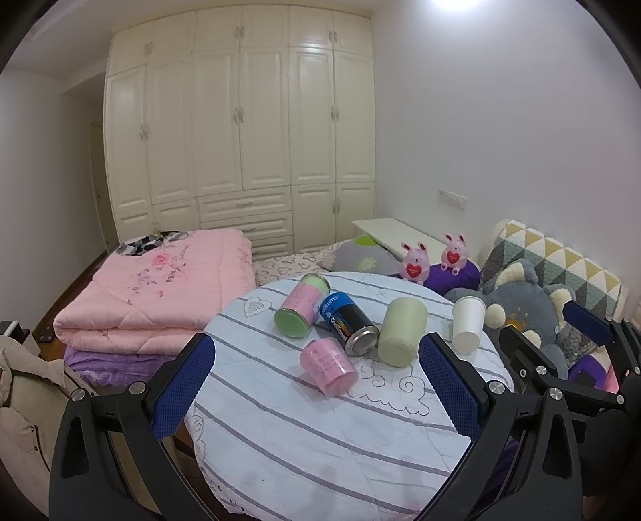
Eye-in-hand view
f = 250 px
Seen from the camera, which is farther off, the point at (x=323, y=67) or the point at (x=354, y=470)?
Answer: the point at (x=323, y=67)
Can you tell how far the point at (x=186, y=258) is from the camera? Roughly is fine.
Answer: 1.1m
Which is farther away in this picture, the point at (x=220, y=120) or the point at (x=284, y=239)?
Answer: the point at (x=284, y=239)
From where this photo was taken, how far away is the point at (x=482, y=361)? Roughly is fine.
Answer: 0.3m
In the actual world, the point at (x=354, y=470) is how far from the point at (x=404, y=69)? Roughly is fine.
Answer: 2.1m
